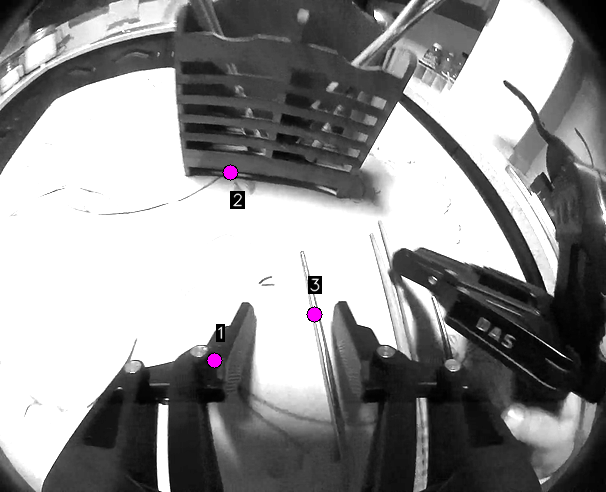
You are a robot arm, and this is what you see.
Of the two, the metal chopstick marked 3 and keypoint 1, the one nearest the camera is keypoint 1.
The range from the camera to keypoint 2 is 18.4 cm.
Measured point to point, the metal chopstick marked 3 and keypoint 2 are 13.1 cm apart.
